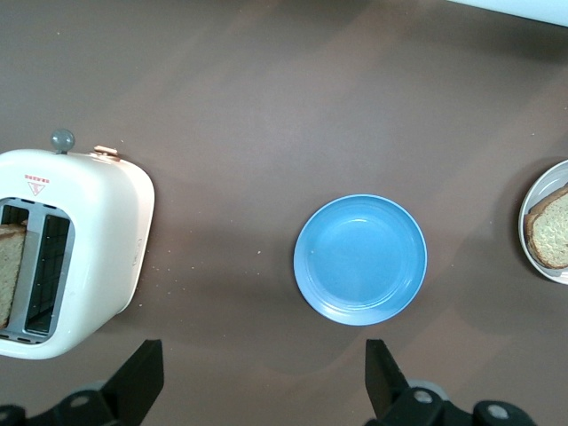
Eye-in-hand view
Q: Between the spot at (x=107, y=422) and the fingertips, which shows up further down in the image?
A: the spot at (x=107, y=422)
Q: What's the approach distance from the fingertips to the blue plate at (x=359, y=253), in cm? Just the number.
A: 36.5
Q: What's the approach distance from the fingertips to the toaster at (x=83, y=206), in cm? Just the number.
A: 19.1
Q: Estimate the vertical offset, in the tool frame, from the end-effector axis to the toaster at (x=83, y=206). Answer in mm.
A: 57 up
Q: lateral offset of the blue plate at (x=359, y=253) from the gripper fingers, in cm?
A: 12.1 to the right
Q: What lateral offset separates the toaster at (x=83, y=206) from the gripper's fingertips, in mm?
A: 198 to the left
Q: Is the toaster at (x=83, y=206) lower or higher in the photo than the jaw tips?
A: higher
